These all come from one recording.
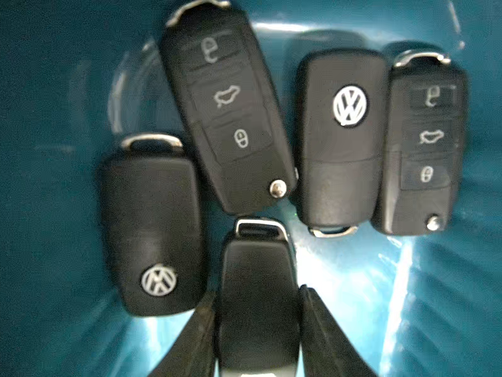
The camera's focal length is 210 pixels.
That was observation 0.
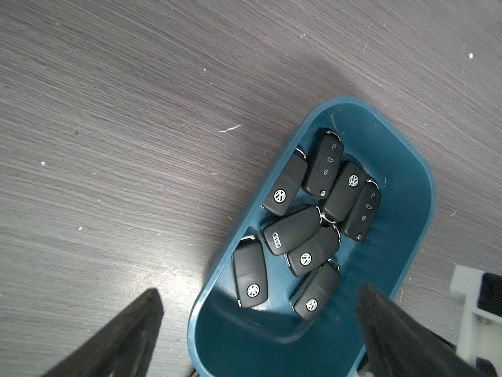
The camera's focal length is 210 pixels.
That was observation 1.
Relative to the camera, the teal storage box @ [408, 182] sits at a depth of 210 mm.
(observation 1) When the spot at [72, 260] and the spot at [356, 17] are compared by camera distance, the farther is the spot at [356, 17].
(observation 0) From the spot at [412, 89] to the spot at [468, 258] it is 70 mm.
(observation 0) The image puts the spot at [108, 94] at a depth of 69 mm.
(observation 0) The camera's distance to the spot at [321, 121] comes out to 70 mm.
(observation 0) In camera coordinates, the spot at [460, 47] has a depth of 71 mm.
